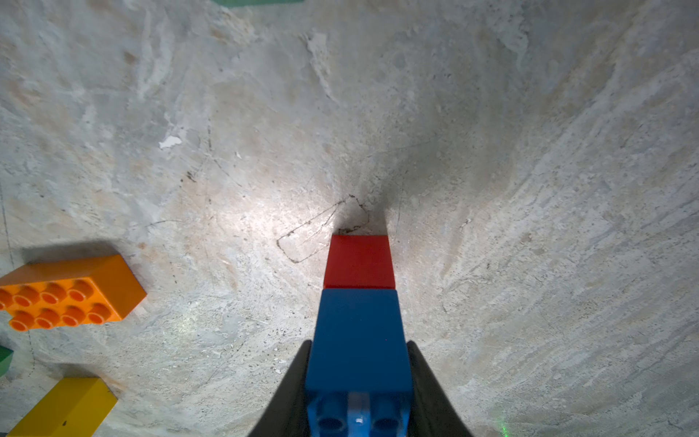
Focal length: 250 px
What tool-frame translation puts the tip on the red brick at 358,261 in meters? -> 0.001 m right; 0.016 m up; 0.035 m forward.
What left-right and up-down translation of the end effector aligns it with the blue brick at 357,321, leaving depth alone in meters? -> 0.000 m right; 0.016 m up.
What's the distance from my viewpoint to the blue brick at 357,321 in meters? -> 0.089 m.
